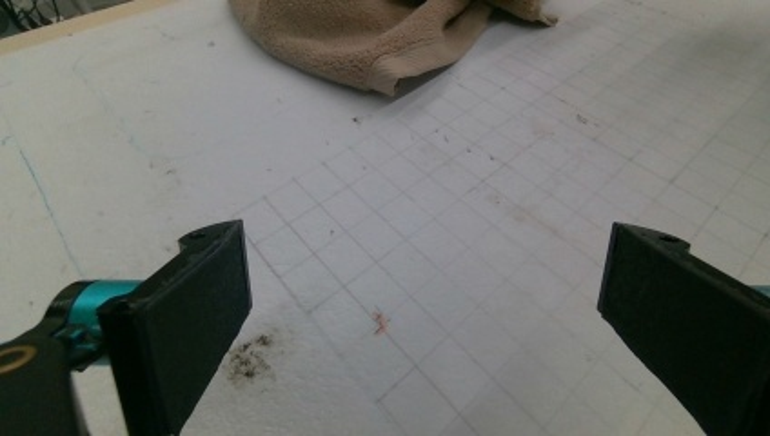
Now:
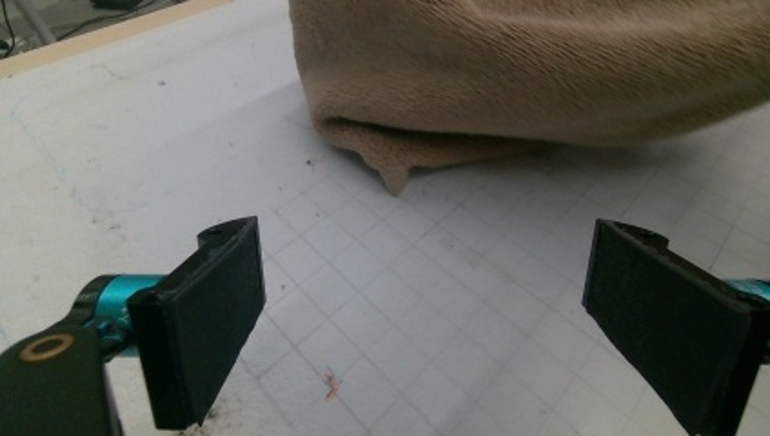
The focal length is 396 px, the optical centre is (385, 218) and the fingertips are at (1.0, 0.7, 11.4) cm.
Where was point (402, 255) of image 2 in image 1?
[448, 208]
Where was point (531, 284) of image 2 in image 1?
[578, 240]
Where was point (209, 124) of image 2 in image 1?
[258, 82]
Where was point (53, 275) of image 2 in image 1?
[116, 212]
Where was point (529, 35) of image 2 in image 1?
out of view
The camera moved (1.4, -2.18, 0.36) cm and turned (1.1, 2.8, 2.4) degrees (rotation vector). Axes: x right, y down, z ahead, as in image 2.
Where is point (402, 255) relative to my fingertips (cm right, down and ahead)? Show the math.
Same point in image 1: (448, 208)
Lens distortion: small
Without the rotation = (448, 208) rotated by (-1.1, -2.8, -2.4) degrees = (428, 213)
Disparity in y = 213 - 255 = -42 px
Pixels from centre = 213 - 218 = -5 px
Depth = (focal length * move down - pixels from centre * move ahead) / disparity = (396 * (-2.18) - (-5) * 0.36) / (-42) = (-863.28 - (-1.8)) / (-42) = -861.48 / (-42) = 20.5 cm
Right of the camera = (x - centre x) * depth / focal length = (402 - 385) * 20.5 / 396 = 0.9 cm
Down from the camera = (y - centre y) * depth / focal length = (255 - 218) * 20.5 / 396 = 1.9 cm
Offset = (right, down, depth) - fingertips = (0.9, 1.9, 20.5) - (1.0, 0.7, 11.4) = (-0.1, 1.2, 9.1) cm
Between the fingers? no
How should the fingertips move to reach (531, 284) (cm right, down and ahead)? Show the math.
Same point in image 1: (578, 240)
Lens distortion: small
Without the rotation = (578, 240) rotated by (-1.1, -2.8, -2.4) degrees = (556, 240)
Disparity in y = 240 - 284 = -44 px
Pixels from centre = 240 - 218 = 22 px
Depth = (focal length * move down - pixels from centre * move ahead) / disparity = (396 * (-2.18) - 22 * 0.36) / (-44) = (-863.28 - 7.92) / (-44) = -871.2 / (-44) = 19.8 cm
Right of the camera = (x - centre x) * depth / focal length = (531 - 385) * 19.8 / 396 = 7.3 cm
Down from the camera = (y - centre y) * depth / focal length = (284 - 218) * 19.8 / 396 = 3.3 cm
Offset = (right, down, depth) - fingertips = (7.3, 3.3, 19.8) - (1.0, 0.7, 11.4) = (6.3, 2.6, 8.4) cm
Between the fingers? no
